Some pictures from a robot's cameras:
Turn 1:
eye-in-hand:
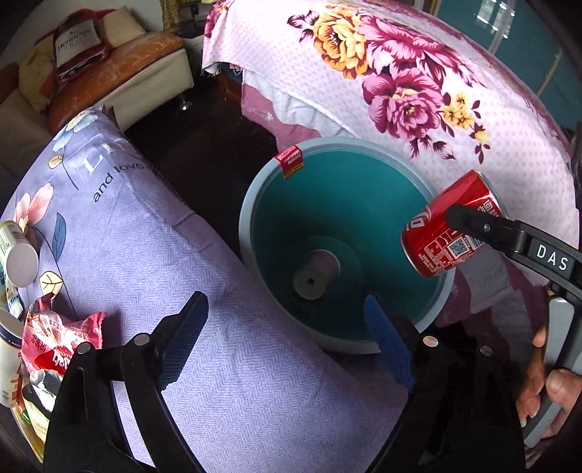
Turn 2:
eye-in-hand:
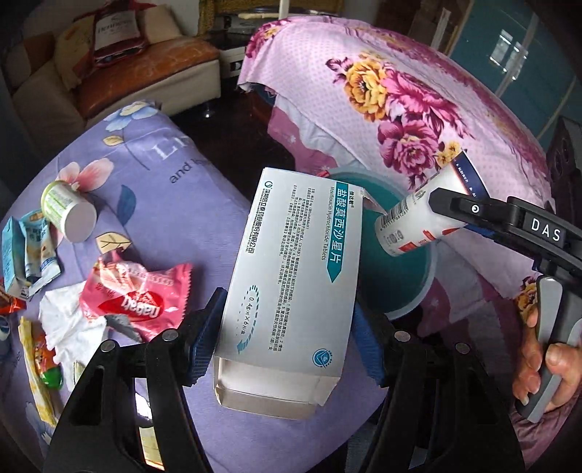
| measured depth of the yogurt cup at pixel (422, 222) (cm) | 15.4 |
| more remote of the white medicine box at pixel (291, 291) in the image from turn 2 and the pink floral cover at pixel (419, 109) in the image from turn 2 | pink floral cover |
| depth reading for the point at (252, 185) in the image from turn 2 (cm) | 88.1 |
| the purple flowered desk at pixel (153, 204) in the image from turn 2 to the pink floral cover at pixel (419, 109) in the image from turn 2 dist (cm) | 43.1 |
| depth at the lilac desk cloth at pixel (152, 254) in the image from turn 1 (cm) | 13.5 |
